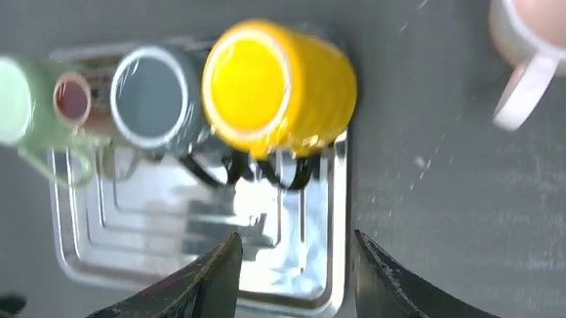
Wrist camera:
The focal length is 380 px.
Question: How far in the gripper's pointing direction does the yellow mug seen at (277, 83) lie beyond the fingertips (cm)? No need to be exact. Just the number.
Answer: 12

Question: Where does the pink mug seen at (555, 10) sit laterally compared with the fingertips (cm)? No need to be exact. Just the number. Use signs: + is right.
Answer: 18

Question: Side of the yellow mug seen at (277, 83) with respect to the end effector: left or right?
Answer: left

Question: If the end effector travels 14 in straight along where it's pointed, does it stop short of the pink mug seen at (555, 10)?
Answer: No

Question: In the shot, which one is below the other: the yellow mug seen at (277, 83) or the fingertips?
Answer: The fingertips

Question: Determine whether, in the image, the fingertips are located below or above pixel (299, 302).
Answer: Above

